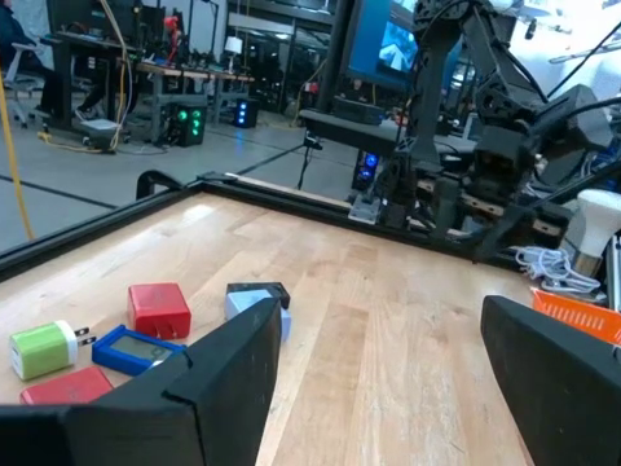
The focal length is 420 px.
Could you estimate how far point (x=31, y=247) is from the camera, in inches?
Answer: About 18.4 in.
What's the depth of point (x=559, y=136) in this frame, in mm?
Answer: About 444 mm.
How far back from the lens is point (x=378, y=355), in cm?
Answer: About 41.2 cm.
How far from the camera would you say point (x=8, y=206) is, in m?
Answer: About 2.570 m.
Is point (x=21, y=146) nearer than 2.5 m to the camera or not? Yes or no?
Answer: No.
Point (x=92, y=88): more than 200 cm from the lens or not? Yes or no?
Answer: Yes.
